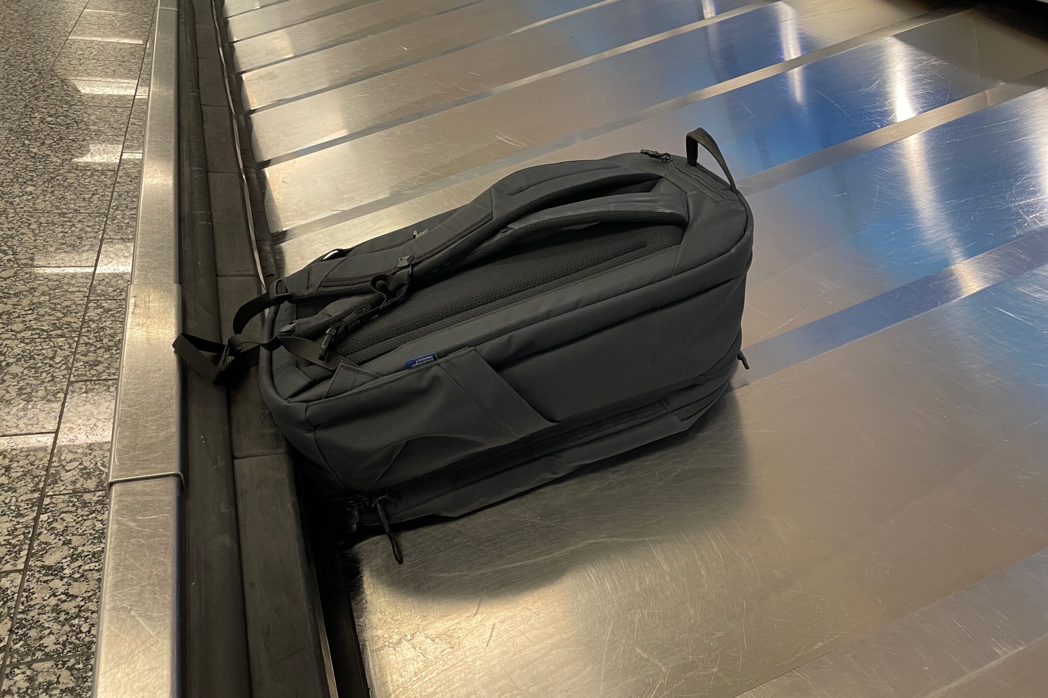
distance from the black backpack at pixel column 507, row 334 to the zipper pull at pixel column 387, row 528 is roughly 0.229 m
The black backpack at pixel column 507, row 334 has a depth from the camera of 0.892 m.
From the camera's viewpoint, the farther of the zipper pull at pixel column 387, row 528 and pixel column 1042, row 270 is pixel column 1042, row 270.
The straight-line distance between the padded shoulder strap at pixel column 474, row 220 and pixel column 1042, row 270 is 0.669 m.
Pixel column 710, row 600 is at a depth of 0.902 m.
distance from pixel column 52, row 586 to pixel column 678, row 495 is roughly 0.572 m
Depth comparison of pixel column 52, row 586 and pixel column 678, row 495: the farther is pixel column 678, row 495.
